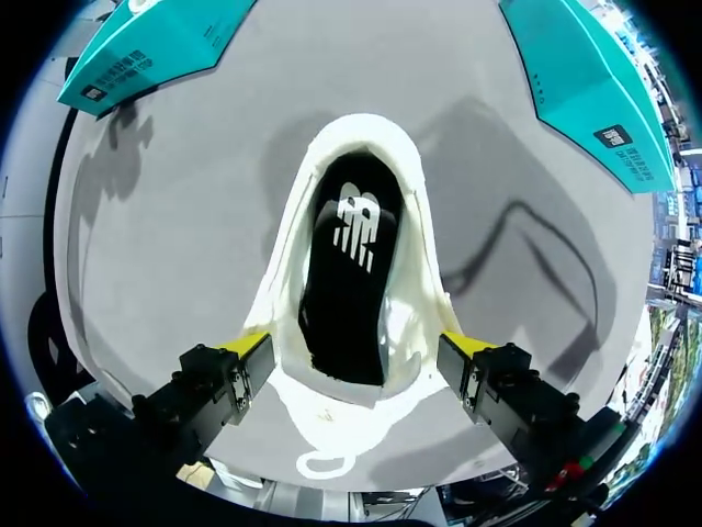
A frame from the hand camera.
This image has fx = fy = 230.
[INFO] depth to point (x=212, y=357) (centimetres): 7
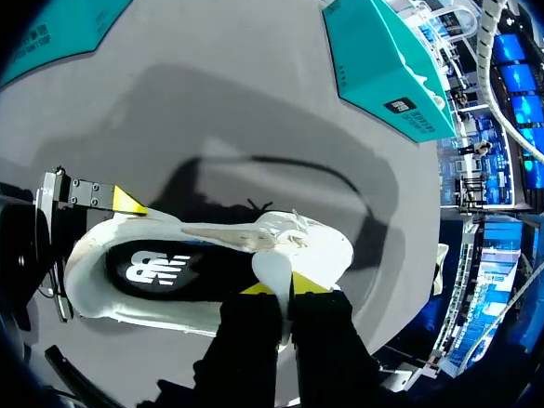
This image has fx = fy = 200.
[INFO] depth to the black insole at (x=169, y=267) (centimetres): 15
